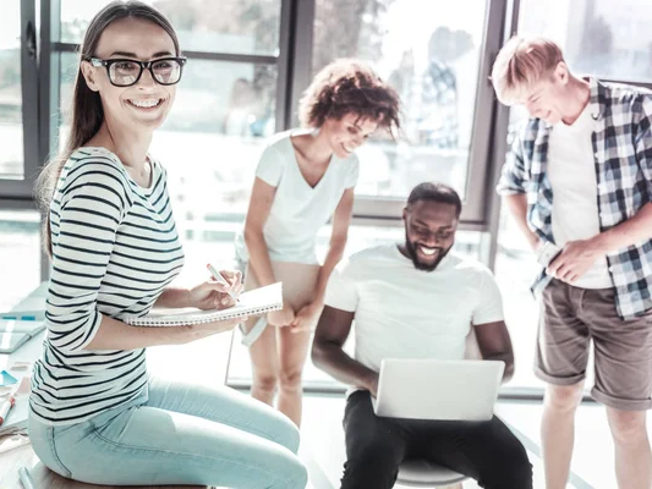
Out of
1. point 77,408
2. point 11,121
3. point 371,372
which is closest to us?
point 77,408

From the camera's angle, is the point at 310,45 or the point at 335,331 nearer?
the point at 335,331

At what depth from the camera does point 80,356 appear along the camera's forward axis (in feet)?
4.54

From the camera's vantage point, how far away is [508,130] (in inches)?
134

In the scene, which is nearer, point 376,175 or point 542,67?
point 542,67

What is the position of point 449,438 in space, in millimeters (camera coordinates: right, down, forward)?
(330, 517, 2053)

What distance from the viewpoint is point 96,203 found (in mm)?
1293

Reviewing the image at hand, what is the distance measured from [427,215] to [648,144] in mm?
682

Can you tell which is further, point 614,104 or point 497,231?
point 497,231

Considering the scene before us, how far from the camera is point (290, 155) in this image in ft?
8.22

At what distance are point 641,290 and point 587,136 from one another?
49 centimetres

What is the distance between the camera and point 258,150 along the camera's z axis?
339cm

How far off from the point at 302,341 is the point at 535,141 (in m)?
1.02

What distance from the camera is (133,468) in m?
1.38

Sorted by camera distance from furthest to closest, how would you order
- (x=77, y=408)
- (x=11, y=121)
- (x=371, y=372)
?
(x=11, y=121) > (x=371, y=372) > (x=77, y=408)

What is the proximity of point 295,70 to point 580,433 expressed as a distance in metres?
1.95

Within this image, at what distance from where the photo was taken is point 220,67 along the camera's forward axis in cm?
325

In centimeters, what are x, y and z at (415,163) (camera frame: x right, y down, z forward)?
(40, -37, 348)

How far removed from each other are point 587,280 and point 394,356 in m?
0.66

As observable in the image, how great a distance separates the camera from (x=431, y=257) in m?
2.34

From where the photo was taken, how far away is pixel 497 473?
1952mm

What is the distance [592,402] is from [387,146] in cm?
156

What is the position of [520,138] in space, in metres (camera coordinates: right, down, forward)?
(0.65, -0.35, 2.55)
